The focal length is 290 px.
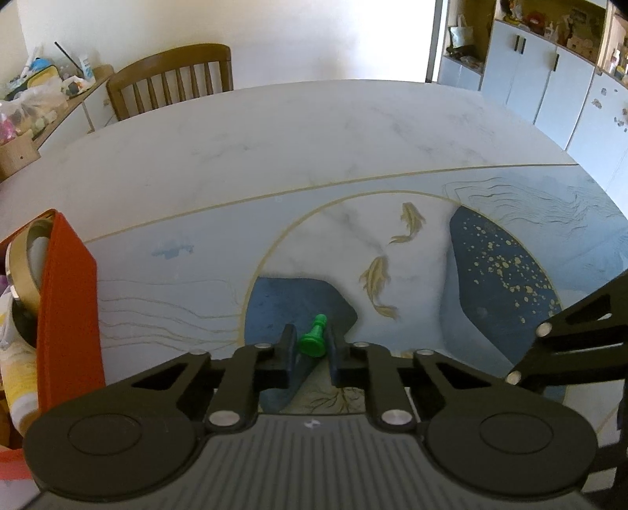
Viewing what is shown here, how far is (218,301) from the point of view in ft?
0.621

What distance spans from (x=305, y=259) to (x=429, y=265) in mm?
92

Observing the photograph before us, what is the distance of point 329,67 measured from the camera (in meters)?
0.992

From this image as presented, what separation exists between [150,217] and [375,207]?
203 millimetres

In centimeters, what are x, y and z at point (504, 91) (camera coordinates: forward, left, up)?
(171.3, -158.9, 138.1)

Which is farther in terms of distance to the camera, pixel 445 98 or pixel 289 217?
pixel 445 98

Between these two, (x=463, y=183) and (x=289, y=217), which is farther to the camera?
(x=463, y=183)

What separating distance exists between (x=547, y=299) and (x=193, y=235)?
11.73 inches

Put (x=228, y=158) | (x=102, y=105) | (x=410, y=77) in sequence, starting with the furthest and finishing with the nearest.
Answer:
1. (x=410, y=77)
2. (x=102, y=105)
3. (x=228, y=158)

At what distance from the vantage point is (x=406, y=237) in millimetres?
222

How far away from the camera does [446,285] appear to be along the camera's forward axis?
19.4 centimetres

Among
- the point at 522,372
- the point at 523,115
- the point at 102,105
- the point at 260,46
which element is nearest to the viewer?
the point at 522,372

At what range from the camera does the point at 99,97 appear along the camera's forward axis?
2.127 feet

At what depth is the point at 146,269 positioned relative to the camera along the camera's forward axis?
8.10 inches

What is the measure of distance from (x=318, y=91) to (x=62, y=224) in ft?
1.318

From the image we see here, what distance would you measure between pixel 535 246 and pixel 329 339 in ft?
0.746

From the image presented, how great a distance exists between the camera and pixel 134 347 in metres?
0.166

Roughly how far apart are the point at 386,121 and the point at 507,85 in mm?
2319

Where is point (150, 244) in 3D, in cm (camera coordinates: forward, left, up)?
(22.2, 13.5, 1.3)

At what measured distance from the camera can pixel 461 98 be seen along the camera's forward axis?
1.419ft

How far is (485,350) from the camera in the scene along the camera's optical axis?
0.161m

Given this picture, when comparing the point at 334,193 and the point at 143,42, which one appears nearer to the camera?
the point at 334,193

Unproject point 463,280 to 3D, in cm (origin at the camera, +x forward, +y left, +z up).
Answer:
(19.6, -11.3, -1.5)
